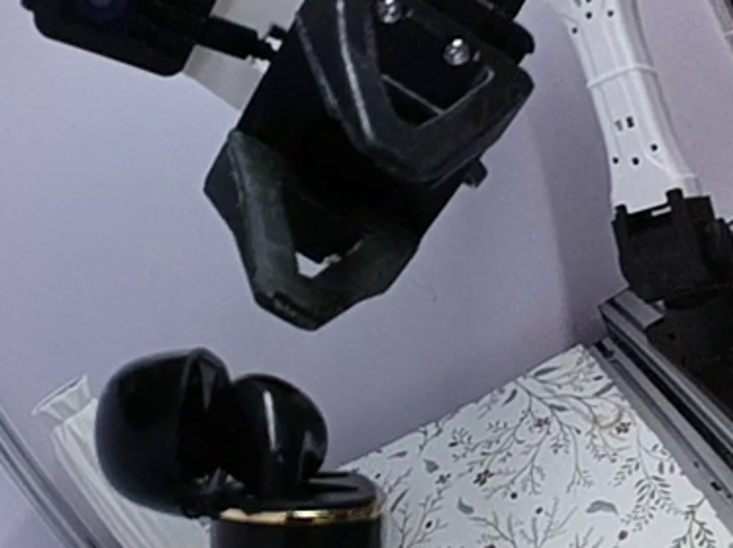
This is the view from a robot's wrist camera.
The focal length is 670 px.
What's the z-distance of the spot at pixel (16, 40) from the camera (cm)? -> Somewhere near 66.0cm.
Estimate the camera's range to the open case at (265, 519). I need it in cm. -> 6.9cm or so.
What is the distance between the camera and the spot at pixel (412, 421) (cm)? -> Maybe 77.1cm.
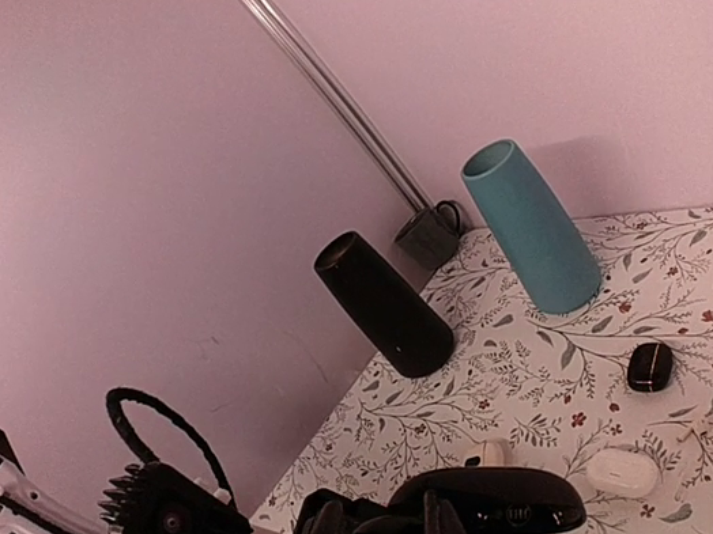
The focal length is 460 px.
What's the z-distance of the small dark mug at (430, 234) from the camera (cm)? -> Somewhere near 82.1cm.
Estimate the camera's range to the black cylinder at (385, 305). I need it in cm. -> 58.0cm or so.
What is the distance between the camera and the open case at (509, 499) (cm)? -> Maybe 10.0cm.
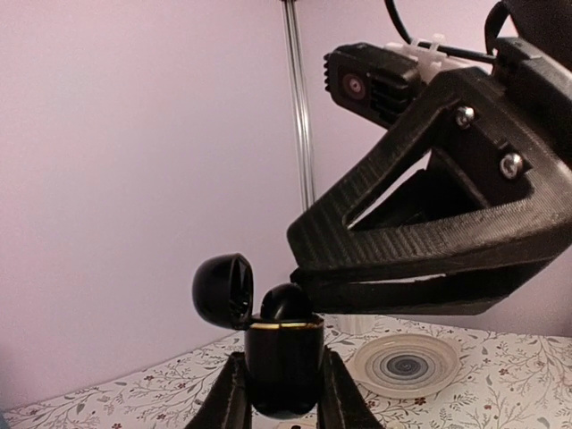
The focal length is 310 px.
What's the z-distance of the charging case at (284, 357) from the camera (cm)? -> Somewhere near 6.9cm.
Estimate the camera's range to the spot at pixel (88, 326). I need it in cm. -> 44.4cm or so.
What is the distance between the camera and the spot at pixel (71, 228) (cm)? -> Maybe 43.6cm.
